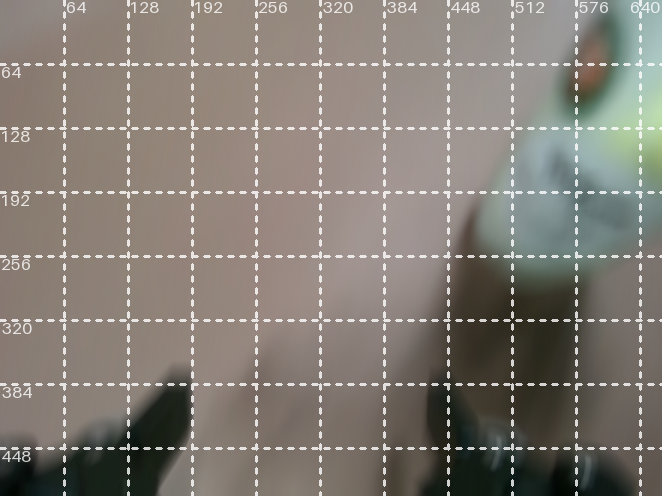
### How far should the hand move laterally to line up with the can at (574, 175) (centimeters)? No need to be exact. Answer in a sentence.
The left/right displacement of the can at (574, 175) relative to the tool tip is 10cm right.

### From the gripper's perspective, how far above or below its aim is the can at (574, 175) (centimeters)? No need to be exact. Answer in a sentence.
In the wrist camera image, the vertical offset of the can at (574, 175) from the gripper's pointing line is 9cm up.

